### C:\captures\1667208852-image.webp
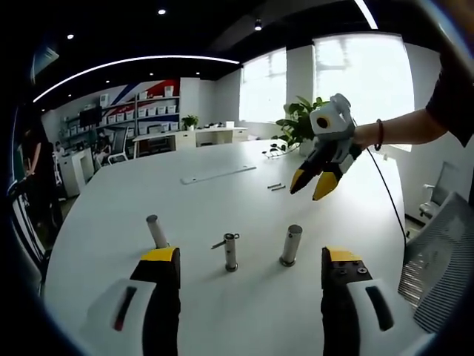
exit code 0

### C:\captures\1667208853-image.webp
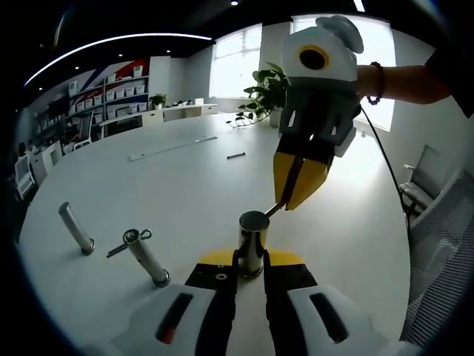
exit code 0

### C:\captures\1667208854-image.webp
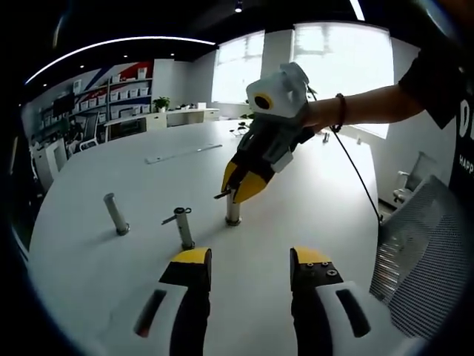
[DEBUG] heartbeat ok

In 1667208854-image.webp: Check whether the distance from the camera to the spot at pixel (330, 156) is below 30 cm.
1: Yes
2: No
2
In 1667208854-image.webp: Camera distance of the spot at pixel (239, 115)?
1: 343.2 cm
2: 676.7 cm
1
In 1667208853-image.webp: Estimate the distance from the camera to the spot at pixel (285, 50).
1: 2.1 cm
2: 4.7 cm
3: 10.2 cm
3
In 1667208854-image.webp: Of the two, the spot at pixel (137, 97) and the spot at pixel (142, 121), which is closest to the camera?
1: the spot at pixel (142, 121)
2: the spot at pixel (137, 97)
1
